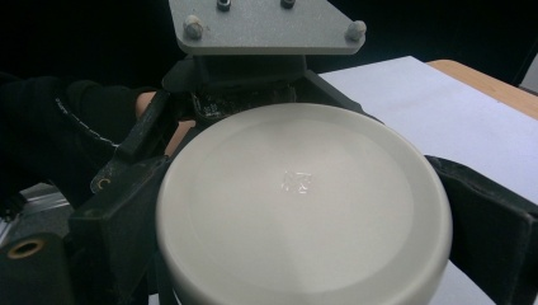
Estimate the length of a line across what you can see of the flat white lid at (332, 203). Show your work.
Actual span ≈ 7.5 cm
Edge pixels: (157, 203), (448, 203)
Span in pixels = 448 - 157 = 291 px
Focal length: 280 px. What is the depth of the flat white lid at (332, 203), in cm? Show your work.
Distance = focal length × actual span / span in pixels = 280 × 7.5 / 291 = 7.2 cm
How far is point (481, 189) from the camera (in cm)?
6.8
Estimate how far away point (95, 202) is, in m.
0.062
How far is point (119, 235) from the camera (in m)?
0.061
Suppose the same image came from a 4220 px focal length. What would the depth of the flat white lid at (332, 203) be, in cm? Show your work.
Distance = focal length × actual span / span in pixels = 4220 × 7.5 / 291 = 108.8 cm
